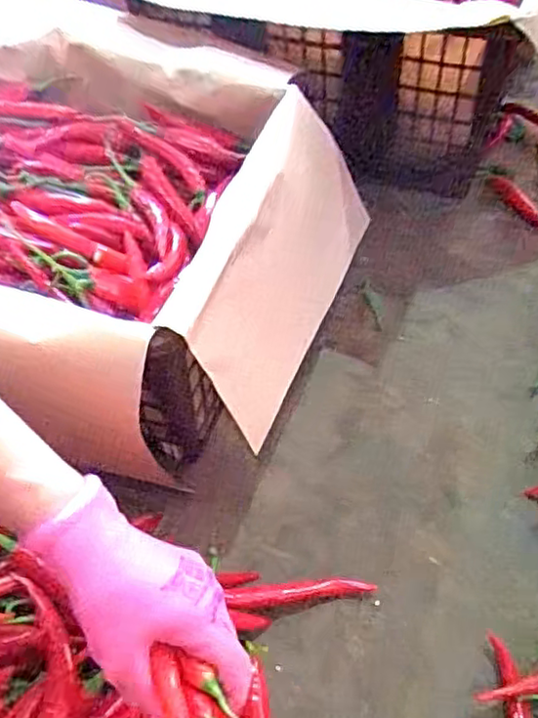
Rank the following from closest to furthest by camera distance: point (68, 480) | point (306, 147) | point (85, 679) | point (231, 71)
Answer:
point (68, 480) → point (85, 679) → point (306, 147) → point (231, 71)

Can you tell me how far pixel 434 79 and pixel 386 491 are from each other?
1.450ft

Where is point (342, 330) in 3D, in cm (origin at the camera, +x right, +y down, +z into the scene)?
(8.0, -2.8, 70.1)

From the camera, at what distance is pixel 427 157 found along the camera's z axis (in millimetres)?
812

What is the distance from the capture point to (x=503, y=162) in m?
0.827

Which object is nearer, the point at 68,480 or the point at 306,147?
the point at 68,480

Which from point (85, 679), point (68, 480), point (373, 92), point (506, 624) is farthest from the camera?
point (373, 92)

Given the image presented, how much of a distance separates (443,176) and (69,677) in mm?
691

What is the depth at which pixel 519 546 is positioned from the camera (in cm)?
53.0

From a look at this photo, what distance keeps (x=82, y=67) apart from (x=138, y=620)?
0.529m

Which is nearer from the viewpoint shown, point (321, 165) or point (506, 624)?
point (506, 624)

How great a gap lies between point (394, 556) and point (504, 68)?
497 mm

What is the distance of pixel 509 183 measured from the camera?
2.666 ft

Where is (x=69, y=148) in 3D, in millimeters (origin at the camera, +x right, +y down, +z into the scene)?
(-180, -187, 634)

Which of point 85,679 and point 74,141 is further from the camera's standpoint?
point 74,141

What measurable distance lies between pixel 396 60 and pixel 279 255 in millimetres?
311

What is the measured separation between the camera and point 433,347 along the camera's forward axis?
68.0 cm

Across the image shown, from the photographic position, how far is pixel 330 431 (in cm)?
62.6

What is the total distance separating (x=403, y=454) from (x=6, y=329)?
1.163 ft

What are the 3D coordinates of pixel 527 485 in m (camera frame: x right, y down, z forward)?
(0.234, 0.114, 0.559)

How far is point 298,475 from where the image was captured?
59.4 cm

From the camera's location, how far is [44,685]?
43.8cm

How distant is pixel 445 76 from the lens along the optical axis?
71.2 centimetres
